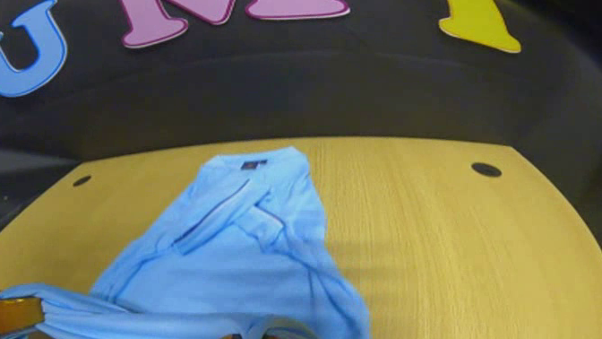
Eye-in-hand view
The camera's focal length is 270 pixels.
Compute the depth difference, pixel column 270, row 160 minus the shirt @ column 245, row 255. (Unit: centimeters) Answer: 21.6 centimeters
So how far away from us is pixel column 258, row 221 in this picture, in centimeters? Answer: 33.7 centimeters
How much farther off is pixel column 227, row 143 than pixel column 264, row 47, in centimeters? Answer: 19.2 centimeters
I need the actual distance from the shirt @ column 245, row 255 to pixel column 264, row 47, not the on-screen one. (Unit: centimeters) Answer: 39.5 centimeters
